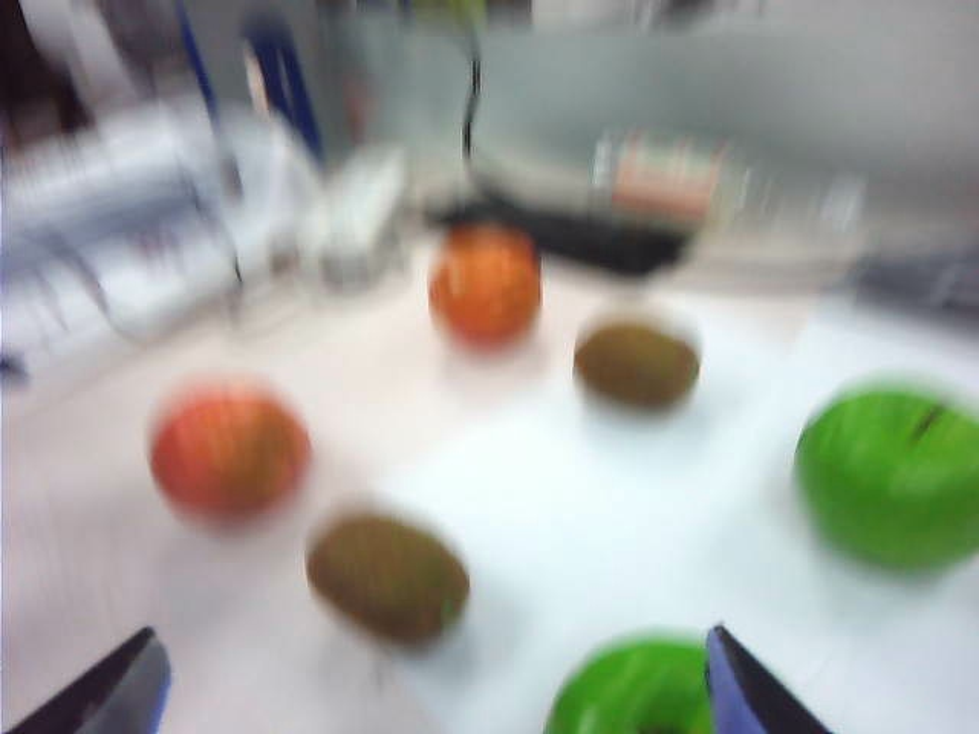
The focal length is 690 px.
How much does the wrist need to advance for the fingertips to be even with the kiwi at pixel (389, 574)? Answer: It's 12.4 cm.
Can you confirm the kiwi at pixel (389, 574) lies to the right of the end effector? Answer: no
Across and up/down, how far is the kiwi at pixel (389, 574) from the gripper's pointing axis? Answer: To line the gripper up with the kiwi at pixel (389, 574) in its own frame, it should move 3.6 cm to the left and 12.8 cm down.
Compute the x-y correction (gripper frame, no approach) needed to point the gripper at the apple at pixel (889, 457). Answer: The gripper should go 15.6 cm to the right and 8.9 cm down.
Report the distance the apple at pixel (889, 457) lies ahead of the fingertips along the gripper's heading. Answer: Approximately 15.1 cm.
